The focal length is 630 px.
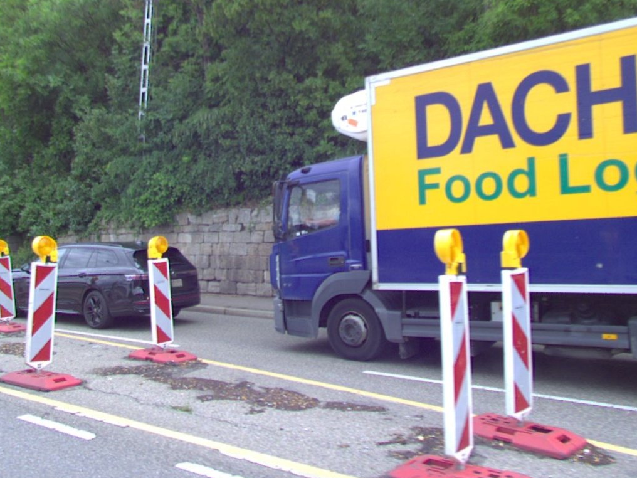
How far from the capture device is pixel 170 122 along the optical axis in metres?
15.6

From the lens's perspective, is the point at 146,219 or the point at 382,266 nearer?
the point at 382,266

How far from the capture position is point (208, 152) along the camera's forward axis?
15.0 m

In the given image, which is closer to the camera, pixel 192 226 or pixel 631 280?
pixel 631 280

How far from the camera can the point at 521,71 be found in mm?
6467

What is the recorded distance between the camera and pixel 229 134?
582 inches

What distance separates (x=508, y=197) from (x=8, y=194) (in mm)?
18055

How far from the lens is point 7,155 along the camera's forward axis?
21796mm

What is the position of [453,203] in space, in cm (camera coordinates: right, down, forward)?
(144, -37, 685)

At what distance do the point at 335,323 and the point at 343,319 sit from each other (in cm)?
20

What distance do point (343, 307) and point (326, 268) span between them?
1.69 feet

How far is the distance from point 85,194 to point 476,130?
14660 mm

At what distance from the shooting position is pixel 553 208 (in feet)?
20.6

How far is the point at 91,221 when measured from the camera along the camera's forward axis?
58.1 ft

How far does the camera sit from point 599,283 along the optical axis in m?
6.19

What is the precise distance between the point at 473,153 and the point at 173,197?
10.1 m

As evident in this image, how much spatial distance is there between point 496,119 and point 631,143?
1.26 meters

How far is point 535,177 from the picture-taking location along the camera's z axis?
21.0 ft

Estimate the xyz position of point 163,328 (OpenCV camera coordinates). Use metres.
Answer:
(-2.64, 1.48, 10.49)

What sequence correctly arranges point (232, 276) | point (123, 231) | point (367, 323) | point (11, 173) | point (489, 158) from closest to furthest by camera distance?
point (489, 158), point (367, 323), point (232, 276), point (123, 231), point (11, 173)

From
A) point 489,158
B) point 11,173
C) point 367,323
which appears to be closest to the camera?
point 489,158

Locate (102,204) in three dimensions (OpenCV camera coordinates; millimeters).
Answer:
(-6165, -960, 17344)

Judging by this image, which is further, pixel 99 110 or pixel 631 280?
pixel 99 110
